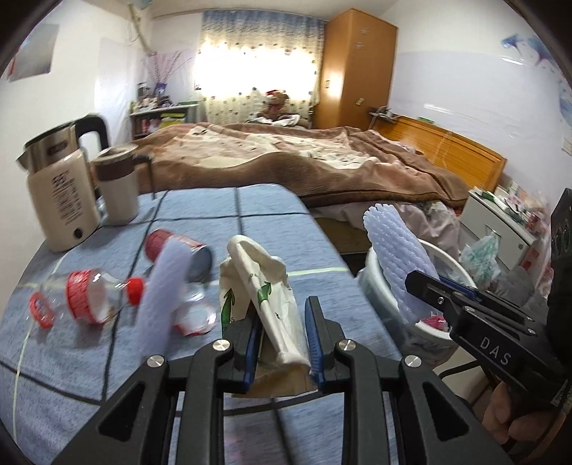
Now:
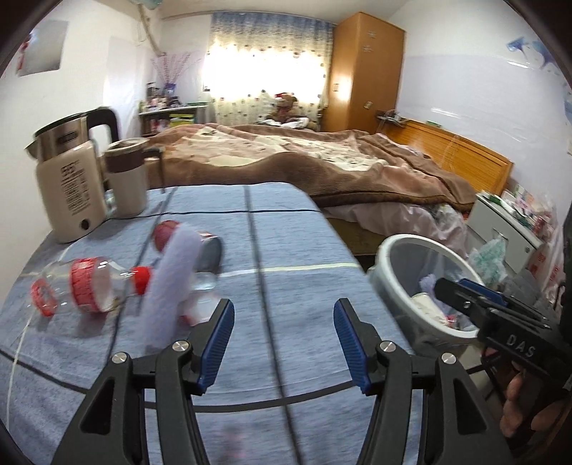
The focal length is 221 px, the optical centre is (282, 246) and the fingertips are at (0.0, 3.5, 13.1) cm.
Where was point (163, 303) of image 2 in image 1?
[156, 315]
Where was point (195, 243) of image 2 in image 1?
[185, 255]
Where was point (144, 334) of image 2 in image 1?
[140, 345]
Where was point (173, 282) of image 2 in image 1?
[165, 295]
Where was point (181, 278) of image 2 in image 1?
[172, 291]
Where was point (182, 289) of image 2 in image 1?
[173, 300]
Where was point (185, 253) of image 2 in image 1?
[175, 265]
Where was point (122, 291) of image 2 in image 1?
[117, 301]
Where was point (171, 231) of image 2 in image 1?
[162, 243]
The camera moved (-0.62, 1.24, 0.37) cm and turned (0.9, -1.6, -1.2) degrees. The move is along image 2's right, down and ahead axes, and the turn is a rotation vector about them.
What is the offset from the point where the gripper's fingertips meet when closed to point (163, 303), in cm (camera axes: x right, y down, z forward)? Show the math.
Match in image 1: (156, 315)
Lens distortion: too large to triangulate
Estimated depth ≈ 16.0 cm
Right of the camera ≈ -9.9 cm
Down from the camera ≈ 4.7 cm
Offset = (right, down, depth) − fingertips = (-9.9, 4.7, 16.0) − (0.0, 3.5, 13.1) = (-9.9, 1.2, 2.9) cm
Would the fingertips close on that exact spot? no
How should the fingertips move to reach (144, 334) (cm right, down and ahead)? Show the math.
Match in image 1: (140, 345)
Lens distortion: too large to triangulate
Estimated depth ≈ 14.7 cm
Right of the camera ≈ -11.5 cm
Down from the camera ≈ 7.4 cm
Offset = (right, down, depth) − fingertips = (-11.5, 7.4, 14.7) − (0.0, 3.5, 13.1) = (-11.5, 3.9, 1.6) cm
Would the fingertips close on that exact spot? no
